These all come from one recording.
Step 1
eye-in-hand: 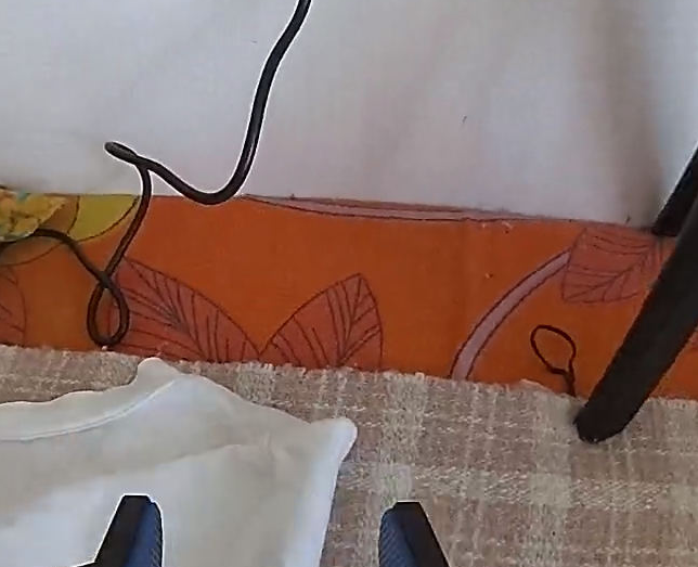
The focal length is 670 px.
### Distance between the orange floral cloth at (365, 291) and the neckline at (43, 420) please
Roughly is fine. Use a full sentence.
As the crow flies, the orange floral cloth at (365, 291) to the neckline at (43, 420) is 0.12 m.

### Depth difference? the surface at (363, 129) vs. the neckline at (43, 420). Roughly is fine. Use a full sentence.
From the viewpoint, the surface at (363, 129) is farther than the neckline at (43, 420) by approximately 0.04 m.

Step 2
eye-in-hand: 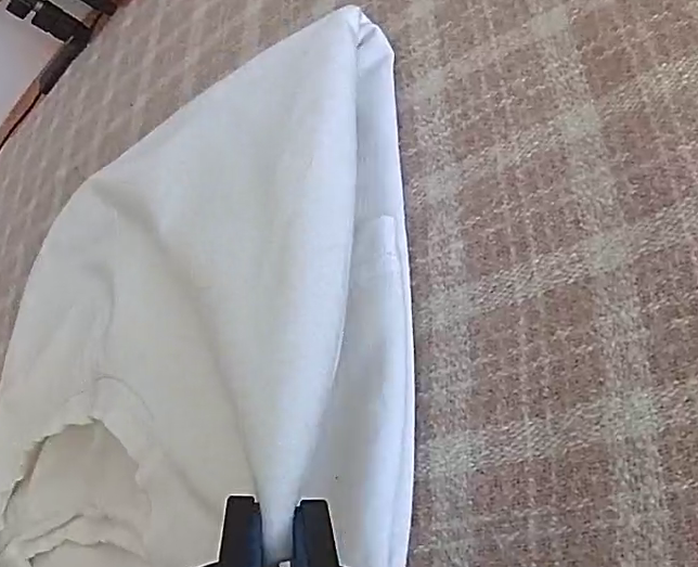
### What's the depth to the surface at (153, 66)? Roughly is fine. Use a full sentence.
The range from the camera to the surface at (153, 66) is 0.38 m.

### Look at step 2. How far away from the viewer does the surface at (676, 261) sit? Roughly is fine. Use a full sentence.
The camera's distance to the surface at (676, 261) comes out to 0.14 m.

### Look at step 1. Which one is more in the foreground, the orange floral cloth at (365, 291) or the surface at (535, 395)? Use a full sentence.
Of the orange floral cloth at (365, 291) and the surface at (535, 395), nearest the camera position is the surface at (535, 395).

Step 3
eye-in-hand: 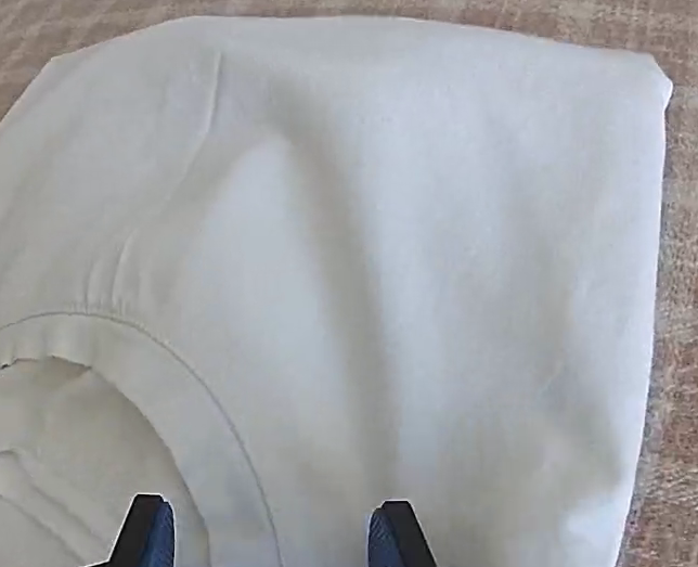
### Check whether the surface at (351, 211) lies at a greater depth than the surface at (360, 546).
yes

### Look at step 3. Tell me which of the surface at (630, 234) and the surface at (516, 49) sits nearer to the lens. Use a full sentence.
Measured from the camera, the closer of the surface at (630, 234) and the surface at (516, 49) is the surface at (630, 234).

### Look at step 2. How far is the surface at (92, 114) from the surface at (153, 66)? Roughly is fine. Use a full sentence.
A straight line from the surface at (92, 114) to the surface at (153, 66) would be 0.07 m long.

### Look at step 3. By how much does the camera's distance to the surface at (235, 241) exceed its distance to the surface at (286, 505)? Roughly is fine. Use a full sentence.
The camera's distance to the surface at (235, 241) is greater than its distance to the surface at (286, 505) by 0.04 m.

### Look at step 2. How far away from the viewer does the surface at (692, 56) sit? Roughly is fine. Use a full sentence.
The estimated depth of the surface at (692, 56) from the camera is 0.15 m.

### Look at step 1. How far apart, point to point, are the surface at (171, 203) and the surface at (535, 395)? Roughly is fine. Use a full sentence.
The actual distance between the surface at (171, 203) and the surface at (535, 395) is close to 0.16 m.

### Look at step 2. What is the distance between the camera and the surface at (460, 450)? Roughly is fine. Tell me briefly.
The surface at (460, 450) is at a depth of 0.16 m.

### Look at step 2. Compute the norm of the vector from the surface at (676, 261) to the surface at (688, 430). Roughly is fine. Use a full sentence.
The estimated distance from the surface at (688, 430) to the surface at (676, 261) is 0.04 m.

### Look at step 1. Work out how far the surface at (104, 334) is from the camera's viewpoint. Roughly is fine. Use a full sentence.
From the lens, the surface at (104, 334) is about 0.23 m away.

